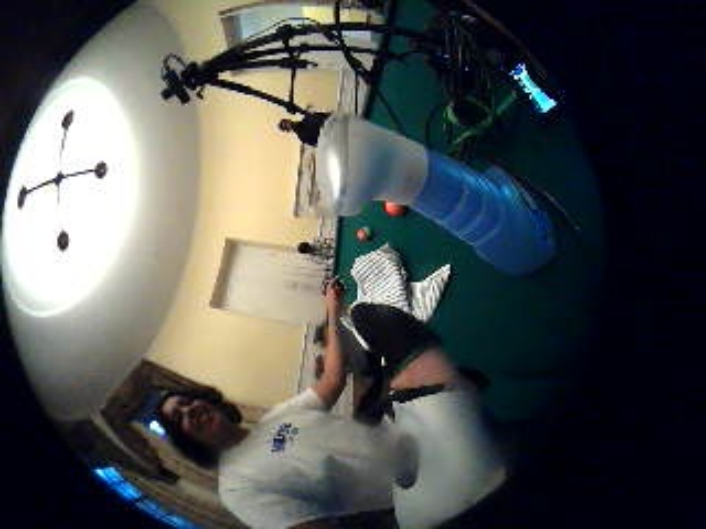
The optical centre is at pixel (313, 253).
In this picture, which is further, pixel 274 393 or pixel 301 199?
pixel 301 199

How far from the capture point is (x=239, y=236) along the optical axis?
137.51 inches

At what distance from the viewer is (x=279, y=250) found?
3.753m

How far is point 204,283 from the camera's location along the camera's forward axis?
315.2cm

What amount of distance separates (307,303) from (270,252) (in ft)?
4.523

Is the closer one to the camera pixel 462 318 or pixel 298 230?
pixel 462 318

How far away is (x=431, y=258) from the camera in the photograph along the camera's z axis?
11.42 inches

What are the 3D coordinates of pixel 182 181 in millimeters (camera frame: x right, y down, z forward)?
(-2781, -1516, 2886)

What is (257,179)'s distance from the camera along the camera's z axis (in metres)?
3.291

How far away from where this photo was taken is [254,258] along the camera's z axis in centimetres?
363.3

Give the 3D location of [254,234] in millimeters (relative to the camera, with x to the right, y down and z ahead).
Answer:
(-1230, -387, 3503)

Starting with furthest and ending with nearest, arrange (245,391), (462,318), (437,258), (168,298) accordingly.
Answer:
1. (168,298)
2. (245,391)
3. (437,258)
4. (462,318)

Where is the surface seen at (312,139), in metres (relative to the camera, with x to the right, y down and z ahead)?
(-0.010, -1.351, 1.805)

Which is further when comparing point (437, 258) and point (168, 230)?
point (168, 230)

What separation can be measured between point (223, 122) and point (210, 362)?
4.701 meters

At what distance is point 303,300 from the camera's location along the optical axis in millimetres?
3300

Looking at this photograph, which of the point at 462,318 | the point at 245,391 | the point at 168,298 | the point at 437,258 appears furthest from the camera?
the point at 168,298

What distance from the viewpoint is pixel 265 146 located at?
3092 millimetres

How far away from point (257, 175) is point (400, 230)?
353.0 centimetres

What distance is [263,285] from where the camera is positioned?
3.394 meters

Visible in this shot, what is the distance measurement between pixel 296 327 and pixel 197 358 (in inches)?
72.21

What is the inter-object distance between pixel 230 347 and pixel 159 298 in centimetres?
188.1

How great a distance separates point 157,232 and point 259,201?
220.1cm
